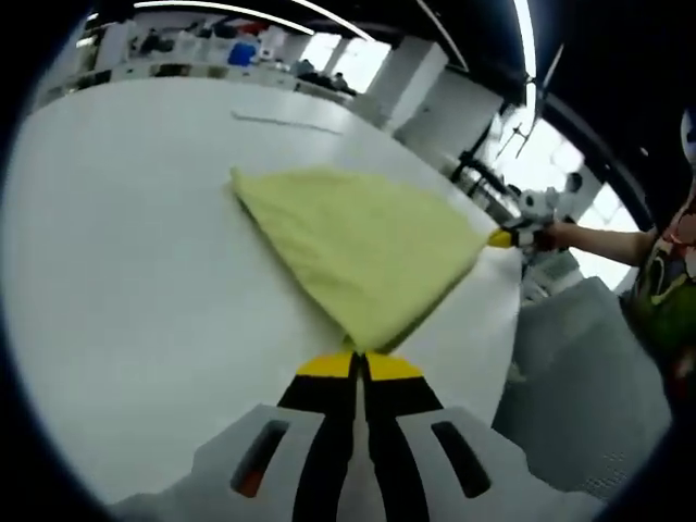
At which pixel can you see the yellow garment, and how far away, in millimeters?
(364, 245), 207 millimeters

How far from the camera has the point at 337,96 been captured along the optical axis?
7.539ft

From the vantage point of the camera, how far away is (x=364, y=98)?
7.457ft

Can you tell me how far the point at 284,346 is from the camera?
0.388 feet

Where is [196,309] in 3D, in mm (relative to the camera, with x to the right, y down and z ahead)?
(-90, 31, 104)

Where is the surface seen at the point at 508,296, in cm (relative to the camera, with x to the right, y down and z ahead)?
(25.5, 7.1, 32.4)

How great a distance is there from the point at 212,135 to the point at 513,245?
0.54 meters

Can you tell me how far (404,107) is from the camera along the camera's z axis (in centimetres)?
369.2

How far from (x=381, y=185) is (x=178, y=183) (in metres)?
0.28

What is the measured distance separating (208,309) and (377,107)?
2.93 meters

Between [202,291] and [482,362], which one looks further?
[482,362]

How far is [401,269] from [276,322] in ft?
0.40

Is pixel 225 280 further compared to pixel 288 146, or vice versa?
pixel 288 146

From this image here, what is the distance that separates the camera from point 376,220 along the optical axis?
0.25 metres

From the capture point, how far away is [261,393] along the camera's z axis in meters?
0.09

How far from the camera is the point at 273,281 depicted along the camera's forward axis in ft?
0.48

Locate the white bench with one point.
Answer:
(131, 272)

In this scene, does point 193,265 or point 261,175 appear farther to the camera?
point 261,175

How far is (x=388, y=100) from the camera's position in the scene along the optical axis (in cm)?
363.0
